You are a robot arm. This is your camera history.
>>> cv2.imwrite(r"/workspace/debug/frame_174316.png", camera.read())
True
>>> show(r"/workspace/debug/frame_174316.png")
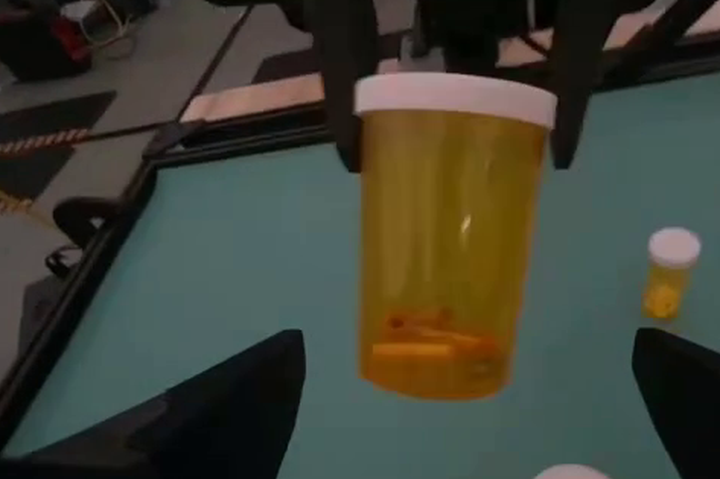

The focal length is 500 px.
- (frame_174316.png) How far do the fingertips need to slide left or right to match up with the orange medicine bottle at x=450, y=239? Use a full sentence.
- The TCP must translate sideways to align with the orange medicine bottle at x=450, y=239, by 0.5 centimeters left.
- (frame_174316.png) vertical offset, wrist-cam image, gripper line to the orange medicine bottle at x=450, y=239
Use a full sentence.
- To bring the jaws onto the orange medicine bottle at x=450, y=239 vertically in the wrist view, the gripper should travel 2.7 centimeters up.
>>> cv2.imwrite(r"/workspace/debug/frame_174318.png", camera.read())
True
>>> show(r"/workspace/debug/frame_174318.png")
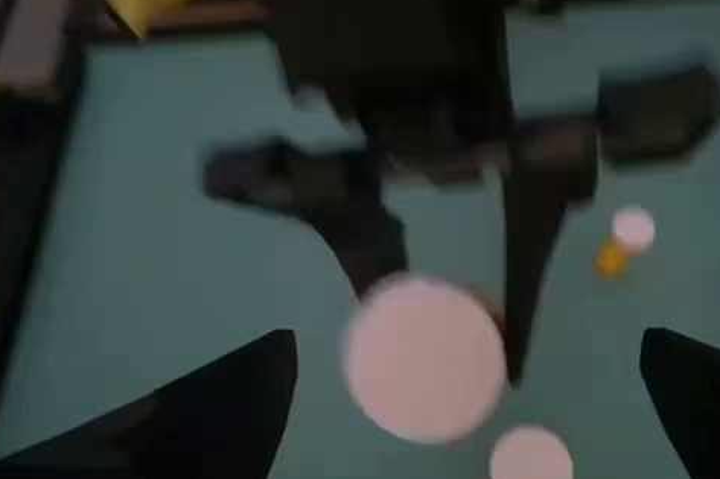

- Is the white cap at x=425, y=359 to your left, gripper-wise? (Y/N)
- Y.
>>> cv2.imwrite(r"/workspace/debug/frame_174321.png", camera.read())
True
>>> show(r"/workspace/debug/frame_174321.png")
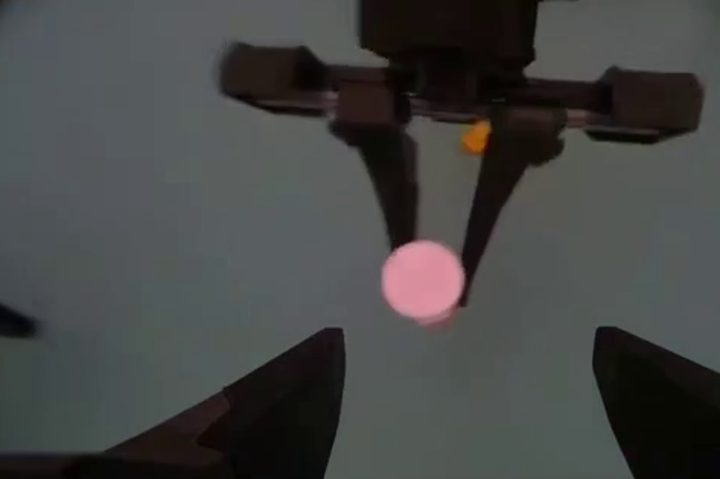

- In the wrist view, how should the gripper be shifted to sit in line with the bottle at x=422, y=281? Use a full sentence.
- Relative to where the gripper currently aims, the bottle at x=422, y=281 lies 1.1 centimeters left and 0.3 centimeters up.
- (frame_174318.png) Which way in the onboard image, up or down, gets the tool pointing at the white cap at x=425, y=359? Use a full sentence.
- In image space, the end effector points at the white cap at x=425, y=359 after moving down.
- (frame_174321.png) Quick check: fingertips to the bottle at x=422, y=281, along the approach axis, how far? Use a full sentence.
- The along-axis distance from the fingertips to the bottle at x=422, y=281 works out to 3.5 centimeters.
